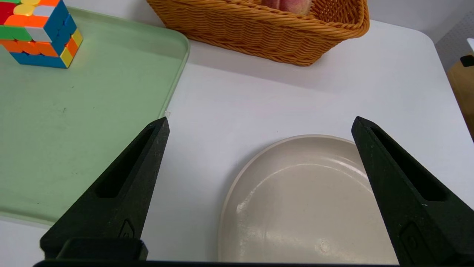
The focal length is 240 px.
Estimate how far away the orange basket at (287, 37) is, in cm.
31.5
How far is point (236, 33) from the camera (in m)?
0.320
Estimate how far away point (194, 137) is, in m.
0.273
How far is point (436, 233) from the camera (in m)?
0.067
